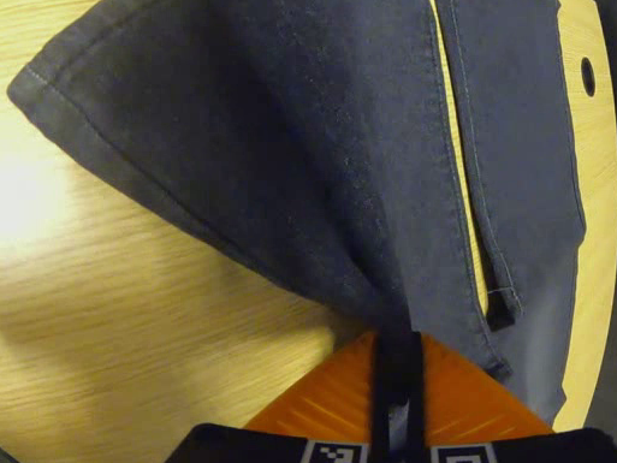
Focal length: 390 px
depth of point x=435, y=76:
204 millimeters
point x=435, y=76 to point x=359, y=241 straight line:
123 millimeters
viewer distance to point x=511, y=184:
268 millimeters
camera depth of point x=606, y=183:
458 millimeters
